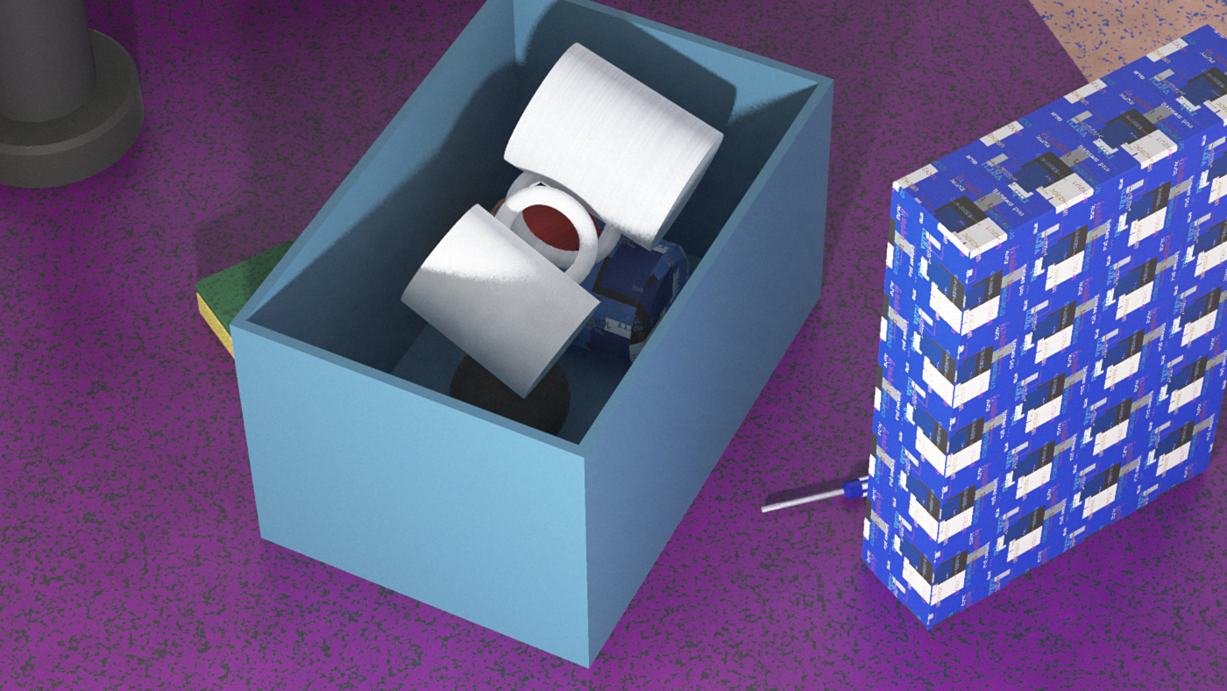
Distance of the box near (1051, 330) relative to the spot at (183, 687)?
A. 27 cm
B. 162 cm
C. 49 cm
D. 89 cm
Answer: C.
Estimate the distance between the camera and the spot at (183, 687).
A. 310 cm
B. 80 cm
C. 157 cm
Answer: C.
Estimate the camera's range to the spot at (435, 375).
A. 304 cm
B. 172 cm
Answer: B.
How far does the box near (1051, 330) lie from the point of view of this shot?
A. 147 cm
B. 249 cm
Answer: A.
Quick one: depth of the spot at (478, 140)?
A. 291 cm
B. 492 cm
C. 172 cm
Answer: C.
